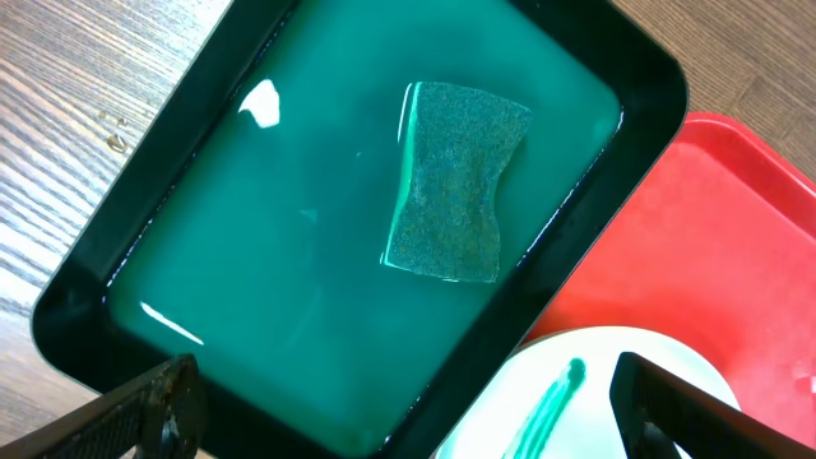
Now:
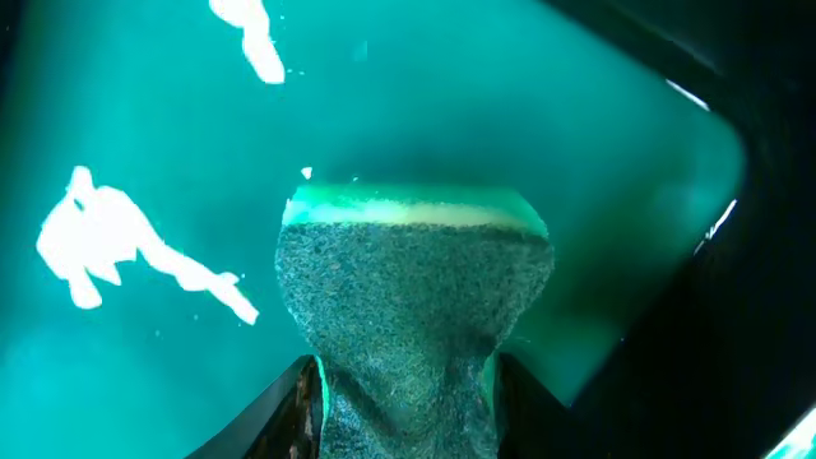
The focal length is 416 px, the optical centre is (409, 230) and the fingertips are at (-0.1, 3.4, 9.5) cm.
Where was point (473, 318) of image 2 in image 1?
[493, 141]
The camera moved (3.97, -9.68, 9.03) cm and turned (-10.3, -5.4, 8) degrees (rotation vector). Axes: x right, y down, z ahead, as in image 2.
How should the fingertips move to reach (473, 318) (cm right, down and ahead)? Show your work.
In image 1: (493, 141)
Lens distortion: small
With the camera's turn undone = (493, 141) rotated by (10.3, 5.4, -8) degrees = (521, 41)
Shift in y = 41 − 318 = -277 px
Pixels from centre = 41 − 230 = -189 px
Depth = (focal length × move down − pixels from centre × move ahead) ÷ shift = (416 × (-9.68) − (-189) × 9.03) ÷ (-277) = (-4026.88 − (-1706.67)) ÷ (-277) = -2320.21 ÷ (-277) = 8.4 cm
Right of the camera = (x − centre x) × depth ÷ focal length = (473 − 409) × 8.4 ÷ 416 = 1.3 cm
Down from the camera = (y − centre y) × depth ÷ focal length = (318 − 230) × 8.4 ÷ 416 = 1.8 cm
Offset = (right, down, depth) − fingertips = (1.3, 1.8, 8.4) − (-0.1, 3.4, 9.5) = (1.4, -1.6, -1.1) cm
Between the fingers? no
